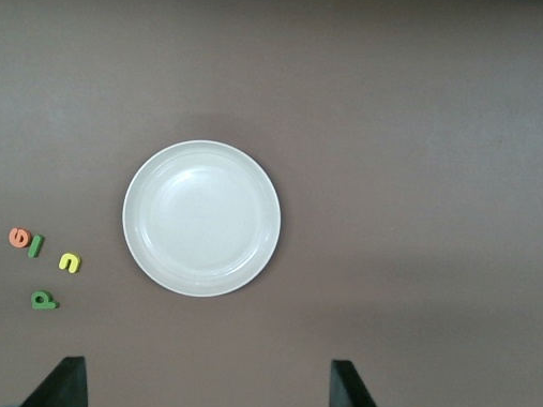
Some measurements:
Prompt: After a 10 inches push forward along its pointing axis, is the end effector still shy of the plate at (201, 205)?
Response: yes

Prompt: What is the lateral distance, with direction, from the gripper tips to the plate at (201, 205), in inches?
Response: left 1.4 inches

